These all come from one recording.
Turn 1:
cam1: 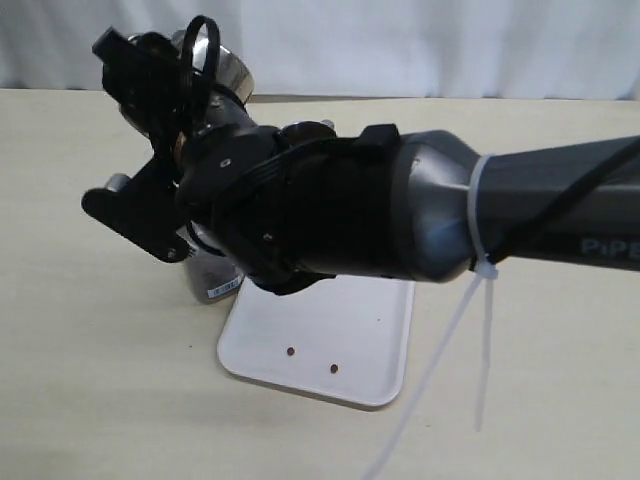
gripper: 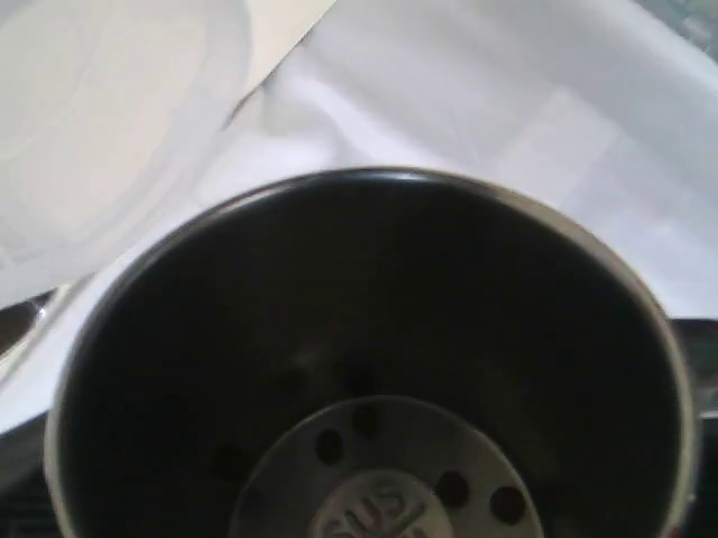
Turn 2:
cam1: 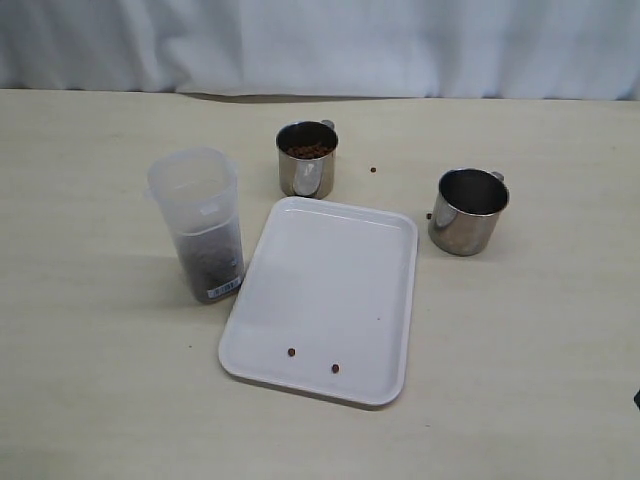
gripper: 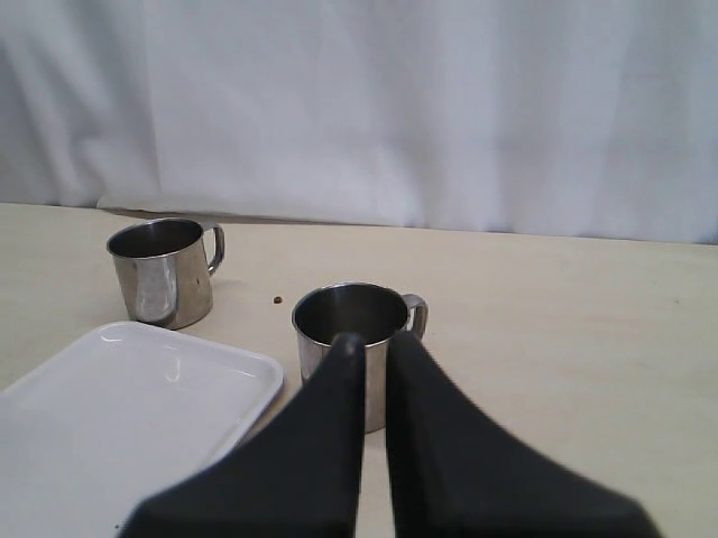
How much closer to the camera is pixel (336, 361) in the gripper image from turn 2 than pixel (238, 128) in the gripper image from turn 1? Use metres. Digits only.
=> 0.424
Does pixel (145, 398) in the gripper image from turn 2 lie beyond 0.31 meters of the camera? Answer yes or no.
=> yes
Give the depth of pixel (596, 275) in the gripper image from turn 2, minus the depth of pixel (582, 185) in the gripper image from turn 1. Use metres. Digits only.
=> 0.130
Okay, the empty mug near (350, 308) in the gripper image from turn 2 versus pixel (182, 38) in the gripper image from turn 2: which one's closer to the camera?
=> empty mug near (350, 308) in the gripper image from turn 2
